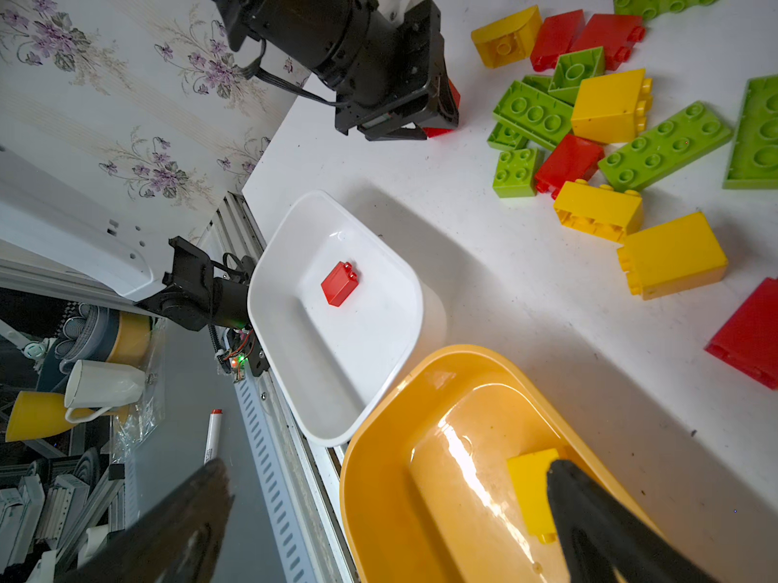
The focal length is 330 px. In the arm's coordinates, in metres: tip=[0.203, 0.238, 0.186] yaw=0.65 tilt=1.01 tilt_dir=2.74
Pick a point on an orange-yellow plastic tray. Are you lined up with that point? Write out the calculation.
Orange-yellow plastic tray: pixel (429, 505)
Spot straight below the gripper: (539, 442)
Gap right in the image ≈ -0.090 m
Gap up in the image ≈ -0.046 m
Image right, in the arm's axes = (cos(yaw), sin(yaw)) = (cos(0.65), sin(0.65)) = (0.796, 0.605)
Image up, in the arm's axes = (-sin(yaw), cos(yaw)) = (-0.605, 0.796)
Move = gap right · image right + gap up · image up = -0.090 · (0.796, 0.605) + (-0.046) · (-0.605, 0.796) = (-0.044, -0.091) m
Goal = tip + move = (0.203, 0.238) + (-0.044, -0.091) = (0.159, 0.147) m
Length of the move = √((-0.044)² + (-0.091)²) = 0.101 m
Lined up (within 0.02 m)? 0.101 ≥ 0.02, so no
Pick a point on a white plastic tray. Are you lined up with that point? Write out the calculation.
White plastic tray: pixel (338, 353)
Spot straight below the gripper: (539, 442)
Gap right in the image ≈ -0.200 m
Gap up in the image ≈ 0.079 m
Image right, in the arm's axes = (cos(yaw), sin(yaw)) = (cos(0.65), sin(0.65)) = (0.796, 0.605)
Image up, in the arm's axes = (-sin(yaw), cos(yaw)) = (-0.605, 0.796)
Move = gap right · image right + gap up · image up = -0.200 · (0.796, 0.605) + 0.079 · (-0.605, 0.796) = (-0.207, -0.058) m
Goal = tip + move = (0.203, 0.238) + (-0.207, -0.058) = (-0.004, 0.180) m
Length of the move = √((-0.207)² + (-0.058)²) = 0.215 m
Lined up (within 0.02 m)? 0.215 ≥ 0.02, so no
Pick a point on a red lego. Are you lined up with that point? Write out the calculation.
Red lego: pixel (614, 31)
Spot straight below the gripper: (539, 442)
Gap right in the image ≈ 0.103 m
Gap up in the image ≈ 0.279 m
Image right, in the arm's axes = (cos(yaw), sin(yaw)) = (cos(0.65), sin(0.65)) = (0.796, 0.605)
Image up, in the arm's axes = (-sin(yaw), cos(yaw)) = (-0.605, 0.796)
Move = gap right · image right + gap up · image up = 0.103 · (0.796, 0.605) + 0.279 · (-0.605, 0.796) = (-0.087, 0.284) m
Goal = tip + move = (0.203, 0.238) + (-0.087, 0.284) = (0.116, 0.522) m
Length of the move = √((-0.087)² + 0.284²) = 0.297 m
Lined up (within 0.02 m)? 0.297 ≥ 0.02, so no
